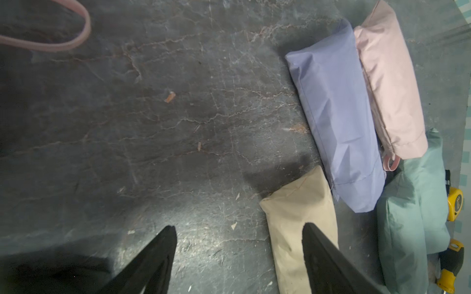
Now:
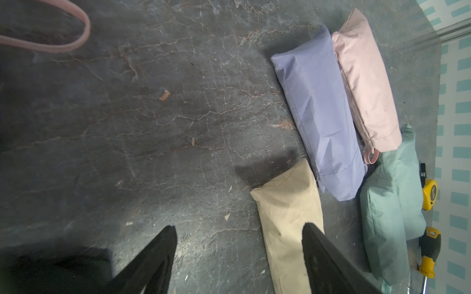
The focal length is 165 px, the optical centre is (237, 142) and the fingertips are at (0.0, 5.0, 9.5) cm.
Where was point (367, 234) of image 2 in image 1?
[384, 246]
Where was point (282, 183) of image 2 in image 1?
[294, 193]
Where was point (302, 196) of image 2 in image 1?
[315, 208]
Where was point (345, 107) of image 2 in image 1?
[366, 111]
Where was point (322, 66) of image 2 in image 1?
[342, 64]
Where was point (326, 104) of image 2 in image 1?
[345, 107]
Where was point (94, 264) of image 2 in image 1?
[94, 275]
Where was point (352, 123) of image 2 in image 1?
[373, 127]
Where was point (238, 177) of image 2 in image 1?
[246, 184]
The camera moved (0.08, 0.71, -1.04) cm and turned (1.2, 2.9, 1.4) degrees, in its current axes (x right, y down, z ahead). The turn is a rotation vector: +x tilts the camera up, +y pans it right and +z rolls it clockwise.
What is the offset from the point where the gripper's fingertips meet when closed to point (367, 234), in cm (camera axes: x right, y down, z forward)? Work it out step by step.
Same point in image 1: (384, 246)
Lens distortion: small
Without the rotation = (384, 246) rotated by (-1.2, -2.9, -1.4) degrees = (374, 243)
Shift in y = 243 - 234 = 9 px, too small to triangulate
Estimated depth ≈ 25.3 cm
Right of the camera ≈ 20.0 cm
Down from the camera ≈ 13.2 cm
Offset = (right, down, depth) - fingertips = (20.0, 13.2, 25.3) - (0.0, 5.0, 9.5) = (20.0, 8.2, 15.8) cm
Would the fingertips close on that exact spot? no
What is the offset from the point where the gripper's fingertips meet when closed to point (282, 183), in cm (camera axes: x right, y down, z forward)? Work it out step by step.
Same point in image 1: (294, 193)
Lens distortion: small, but non-square pixels can throw off triangulation
Estimated depth ≈ 15.9 cm
Right of the camera ≈ 4.4 cm
Down from the camera ≈ 3.7 cm
Offset = (right, down, depth) - fingertips = (4.4, 3.7, 15.9) - (0.0, 5.0, 9.5) = (4.4, -1.3, 6.4) cm
Would the fingertips close on that exact spot? no
